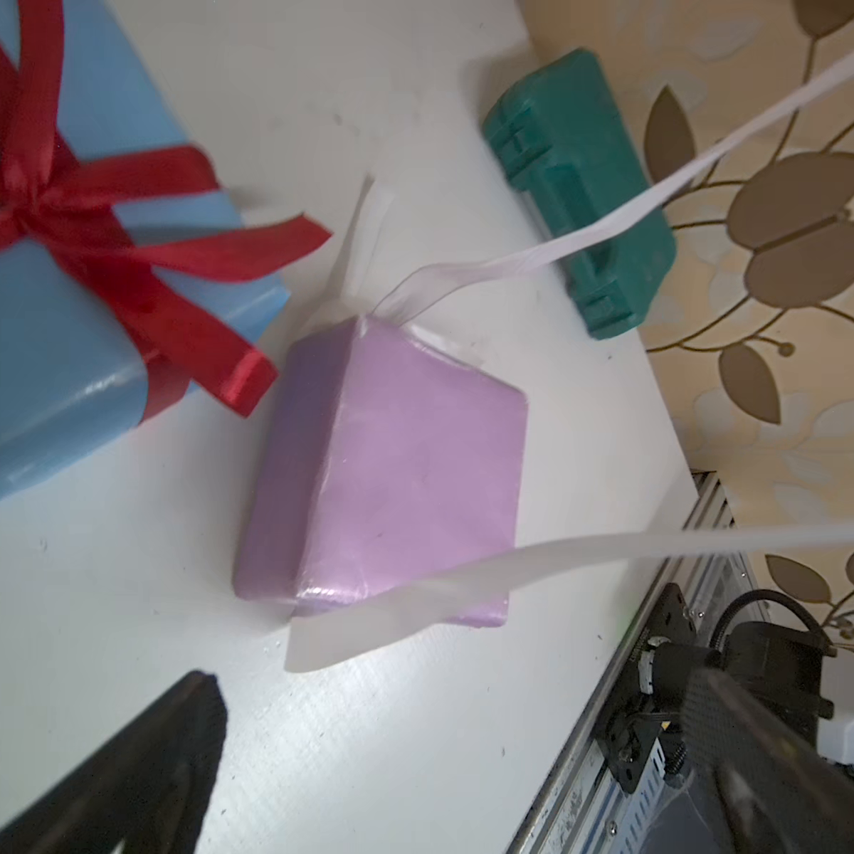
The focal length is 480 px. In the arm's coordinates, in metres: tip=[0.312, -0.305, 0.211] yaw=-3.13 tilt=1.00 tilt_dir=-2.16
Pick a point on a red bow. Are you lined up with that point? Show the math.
Red bow: at (84, 233)
Going straight down, the gripper lands at: (193, 630)
Offset right in the picture ≈ -0.075 m
Offset up in the picture ≈ 0.126 m
Picture right, in the arm's axes = (cos(yaw), sin(yaw)) = (cos(-3.13), sin(-3.13)) = (-1.000, -0.012)
Picture up, in the arm's axes = (-sin(yaw), cos(yaw)) = (0.012, -1.000)
Move = offset right * picture right + offset up * picture up = -0.075 * (-1.000, -0.012) + 0.126 * (0.012, -1.000) = (0.077, -0.125) m
New position = tip + move = (0.312, -0.305) + (0.077, -0.125) = (0.389, -0.430) m
Length of the move = sqrt(0.077^2 + (-0.125)^2) = 0.147 m
Lined up (within 0.02 m)? 0.147 >= 0.02, so no
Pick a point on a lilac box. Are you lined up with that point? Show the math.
Lilac box: at (393, 460)
Going straight down, the gripper lands at: (193, 630)
Offset right in the picture ≈ 0.059 m
Offset up in the picture ≈ 0.074 m
Picture right, in the arm's axes = (cos(yaw), sin(yaw)) = (cos(-3.13), sin(-3.13)) = (-1.000, -0.012)
Picture up, in the arm's axes = (-sin(yaw), cos(yaw)) = (0.012, -1.000)
Move = offset right * picture right + offset up * picture up = 0.059 * (-1.000, -0.012) + 0.074 * (0.012, -1.000) = (-0.058, -0.075) m
New position = tip + move = (0.312, -0.305) + (-0.058, -0.075) = (0.254, -0.380) m
Length of the move = sqrt((-0.058)^2 + (-0.075)^2) = 0.095 m
Lined up (within 0.02 m)? 0.095 >= 0.02, so no
